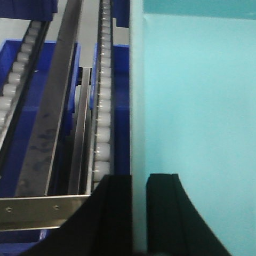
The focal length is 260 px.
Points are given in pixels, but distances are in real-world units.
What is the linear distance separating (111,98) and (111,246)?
1.435 feet

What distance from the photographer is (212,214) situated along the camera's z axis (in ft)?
0.575

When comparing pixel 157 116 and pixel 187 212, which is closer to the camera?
pixel 187 212

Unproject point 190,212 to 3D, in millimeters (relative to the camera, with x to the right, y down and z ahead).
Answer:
(20, 27, 87)

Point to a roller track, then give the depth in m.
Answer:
[101,107], 0.480 m

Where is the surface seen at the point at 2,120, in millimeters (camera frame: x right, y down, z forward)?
(-203, -12, 436)

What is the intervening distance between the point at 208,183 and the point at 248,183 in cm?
2.8

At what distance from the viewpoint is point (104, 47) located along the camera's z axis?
63.2 cm

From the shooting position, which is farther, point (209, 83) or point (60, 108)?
point (60, 108)

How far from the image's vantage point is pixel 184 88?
0.210 m

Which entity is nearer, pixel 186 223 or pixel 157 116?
pixel 186 223

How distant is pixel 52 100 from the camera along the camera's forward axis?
46.2 centimetres

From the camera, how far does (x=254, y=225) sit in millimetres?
174

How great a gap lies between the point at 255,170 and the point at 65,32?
0.568 meters

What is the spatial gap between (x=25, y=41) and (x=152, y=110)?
53.7 cm

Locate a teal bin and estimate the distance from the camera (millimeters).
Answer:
(227, 134), 198 millimeters

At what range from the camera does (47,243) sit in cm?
7.0

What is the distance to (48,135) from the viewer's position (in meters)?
0.407

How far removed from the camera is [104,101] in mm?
494
